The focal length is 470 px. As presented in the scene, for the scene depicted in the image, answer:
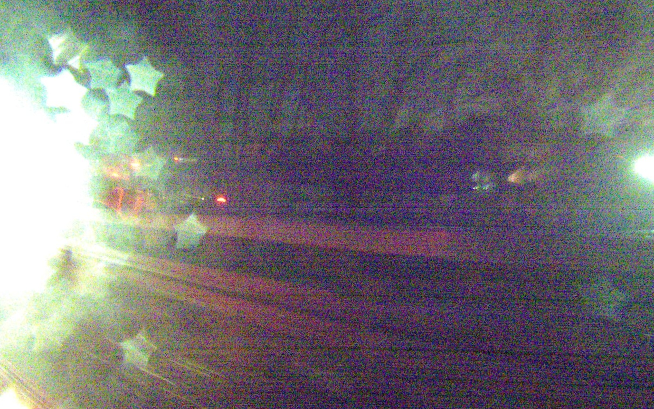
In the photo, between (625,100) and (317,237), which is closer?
(625,100)

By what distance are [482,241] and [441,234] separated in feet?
14.7

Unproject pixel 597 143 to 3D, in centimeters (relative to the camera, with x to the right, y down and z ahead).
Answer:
(844, -189, 1563)

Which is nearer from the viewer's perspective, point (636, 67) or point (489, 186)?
point (636, 67)

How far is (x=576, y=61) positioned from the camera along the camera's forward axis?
14685 millimetres

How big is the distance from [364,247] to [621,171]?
49.8 feet

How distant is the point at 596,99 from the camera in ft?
47.3

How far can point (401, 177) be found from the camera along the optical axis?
78.7 ft

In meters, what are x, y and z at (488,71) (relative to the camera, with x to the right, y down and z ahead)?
(4.74, -3.84, 14.32)

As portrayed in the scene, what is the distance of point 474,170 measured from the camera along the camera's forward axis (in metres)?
31.6

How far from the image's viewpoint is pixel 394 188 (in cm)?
2165

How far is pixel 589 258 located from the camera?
29.3m

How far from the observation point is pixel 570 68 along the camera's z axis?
47.3 ft

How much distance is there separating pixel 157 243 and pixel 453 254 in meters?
16.5

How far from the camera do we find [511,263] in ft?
77.8

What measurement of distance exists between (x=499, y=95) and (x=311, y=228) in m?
34.1

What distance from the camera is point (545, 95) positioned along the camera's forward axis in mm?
14947

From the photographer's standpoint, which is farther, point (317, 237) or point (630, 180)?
point (317, 237)

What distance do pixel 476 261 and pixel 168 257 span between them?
1619cm

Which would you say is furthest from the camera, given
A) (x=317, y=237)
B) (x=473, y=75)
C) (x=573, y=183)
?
(x=317, y=237)

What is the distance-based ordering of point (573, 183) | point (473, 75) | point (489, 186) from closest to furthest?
point (573, 183) < point (473, 75) < point (489, 186)

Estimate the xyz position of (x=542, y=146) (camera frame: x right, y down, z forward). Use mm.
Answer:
(6327, -1696, 14570)

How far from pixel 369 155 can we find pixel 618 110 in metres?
7.09
